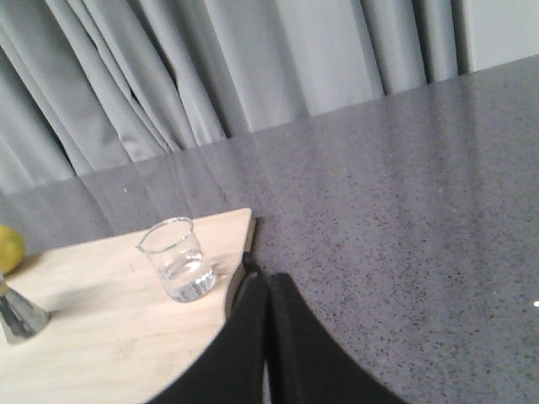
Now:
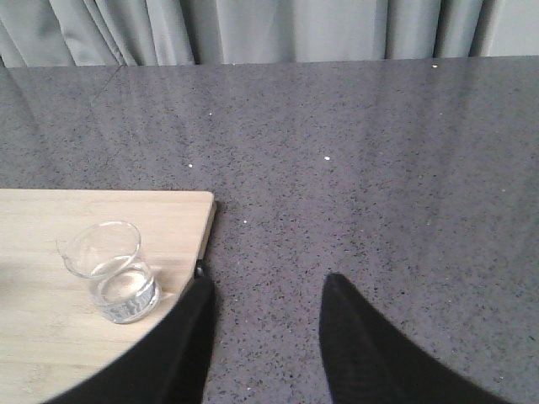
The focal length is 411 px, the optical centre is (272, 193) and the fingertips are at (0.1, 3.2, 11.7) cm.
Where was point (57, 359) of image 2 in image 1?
[140, 334]
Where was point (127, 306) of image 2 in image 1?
[193, 287]
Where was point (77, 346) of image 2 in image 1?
[155, 322]
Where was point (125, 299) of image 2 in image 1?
[189, 280]
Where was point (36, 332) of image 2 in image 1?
[121, 321]
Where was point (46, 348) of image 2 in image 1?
[130, 328]
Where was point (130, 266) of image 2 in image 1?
[190, 258]
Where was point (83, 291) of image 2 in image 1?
[156, 289]
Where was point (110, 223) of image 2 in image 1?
[171, 220]
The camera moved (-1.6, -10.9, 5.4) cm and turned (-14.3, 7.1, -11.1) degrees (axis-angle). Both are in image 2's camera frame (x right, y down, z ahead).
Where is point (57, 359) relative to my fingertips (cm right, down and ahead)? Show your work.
Match in image 1: (140, 334)
Lens distortion: small
Without the rotation = (140, 334) rotated by (14.3, -7.1, 11.1) degrees = (73, 198)
Parallax in y = 198 - 359 = -161 px
Pixels from centre = 198 - 193 = 5 px
Depth = (focal length * move down - pixels from centre * move ahead) / parallax = (411 * (-10.9) - 5 * 5.4) / (-161) = (-4479.9 - 27) / (-161) = -4506.9 / (-161) = 28.0 cm
Right of the camera ≈ -14.5 cm
Down from the camera ≈ 11.2 cm
Offset = (right, down, depth) - fingertips = (-14.5, 11.2, 28.0) - (0.1, 3.2, 11.7) = (-14.6, 8.0, 16.3) cm
Between the fingers? no
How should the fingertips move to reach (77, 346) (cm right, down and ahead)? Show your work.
Match in image 1: (155, 322)
Lens distortion: small
Without the rotation = (155, 322) rotated by (14.3, -7.1, 11.1) degrees = (90, 190)
Parallax in y = 190 - 346 = -156 px
Pixels from centre = 190 - 193 = -3 px
Depth = (focal length * move down - pixels from centre * move ahead) / parallax = (411 * (-10.9) - (-3) * 5.4) / (-156) = (-4479.9 - (-16.2)) / (-156) = -4463.7 / (-156) = 28.6 cm
Right of the camera ≈ -13.4 cm
Down from the camera ≈ 10.5 cm
Offset = (right, down, depth) - fingertips = (-13.4, 10.5, 28.6) - (0.1, 3.2, 11.7) = (-13.5, 7.3, 16.9) cm
Between the fingers? no
